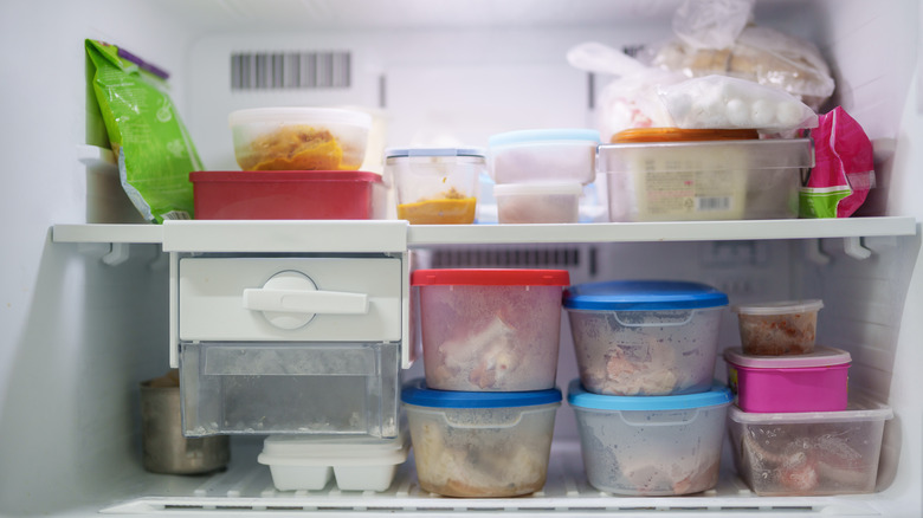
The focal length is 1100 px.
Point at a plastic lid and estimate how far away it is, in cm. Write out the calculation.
Location: (284, 175)
Edges: (189, 175), (379, 175)
Span in the image = 379 - 189 = 190 px
Real span ≈ 13.9 cm
Depth = focal length × real span / span in the image = 1100 × 13.9 / 190 = 80.5 cm
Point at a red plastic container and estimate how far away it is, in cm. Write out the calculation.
Location: (286, 194)
Edges: (194, 194), (379, 194)
Span in the image = 379 - 194 = 185 px
Real span ≈ 13.6 cm
Depth = focal length × real span / span in the image = 1100 × 13.6 / 185 = 80.9 cm
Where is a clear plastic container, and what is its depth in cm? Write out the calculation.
Location: (289, 389)
Edges: (180, 387), (398, 389)
Span in the image = √((398 - 180)² + (389 - 387)²) = 218 px
Real span ≈ 15.6 cm
Depth = focal length × real span / span in the image = 1100 × 15.6 / 218 = 78.7 cm
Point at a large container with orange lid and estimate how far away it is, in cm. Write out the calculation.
Location: (703, 175)
Edges: (599, 173), (812, 166)
Span in the image = √((812 - 599)² + (173 - 166)²) = 213 px
Real span ≈ 15.5 cm
Depth = focal length × real span / span in the image = 1100 × 15.5 / 213 = 80.0 cm
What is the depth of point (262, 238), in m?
0.766
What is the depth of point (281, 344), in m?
0.785
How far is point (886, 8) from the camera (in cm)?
79.4
